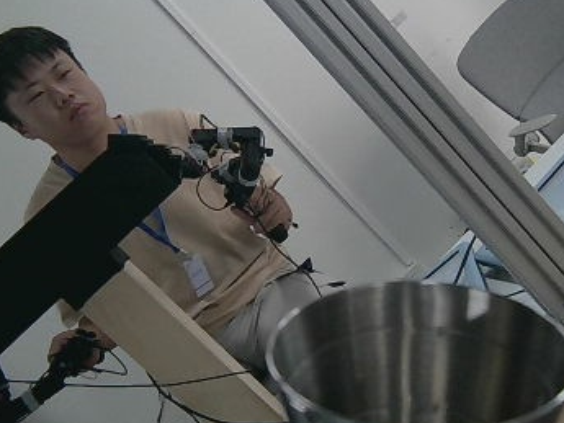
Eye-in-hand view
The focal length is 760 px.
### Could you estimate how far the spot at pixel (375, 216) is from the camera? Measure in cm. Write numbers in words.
two hundred sixty-eight centimetres

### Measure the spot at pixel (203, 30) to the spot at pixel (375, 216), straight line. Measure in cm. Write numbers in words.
eighty-six centimetres

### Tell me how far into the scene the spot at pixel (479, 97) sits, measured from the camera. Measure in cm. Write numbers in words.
two hundred seventy-two centimetres

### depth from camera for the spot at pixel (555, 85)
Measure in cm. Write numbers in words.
two hundred twenty-two centimetres

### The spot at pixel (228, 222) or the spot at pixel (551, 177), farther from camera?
the spot at pixel (228, 222)

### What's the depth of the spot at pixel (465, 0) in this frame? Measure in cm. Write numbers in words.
two hundred sixty-nine centimetres

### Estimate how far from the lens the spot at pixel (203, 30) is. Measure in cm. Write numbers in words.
two hundred fifty-four centimetres

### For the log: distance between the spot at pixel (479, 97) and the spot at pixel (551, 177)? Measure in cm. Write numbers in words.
one hundred fifty-nine centimetres

